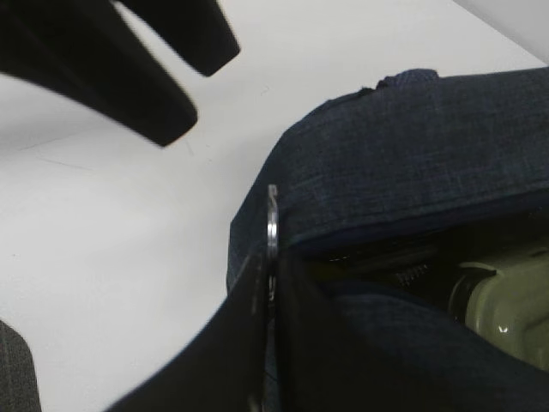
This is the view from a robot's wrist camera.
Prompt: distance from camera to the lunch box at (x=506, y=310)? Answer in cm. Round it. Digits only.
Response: 18

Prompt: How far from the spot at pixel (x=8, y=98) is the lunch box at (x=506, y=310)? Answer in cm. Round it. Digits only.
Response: 50

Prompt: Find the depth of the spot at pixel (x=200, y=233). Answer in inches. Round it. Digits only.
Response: 14

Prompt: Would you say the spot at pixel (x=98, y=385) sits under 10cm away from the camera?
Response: No

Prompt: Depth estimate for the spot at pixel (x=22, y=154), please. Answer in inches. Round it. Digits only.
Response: 16

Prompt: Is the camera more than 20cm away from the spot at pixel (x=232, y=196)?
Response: Yes

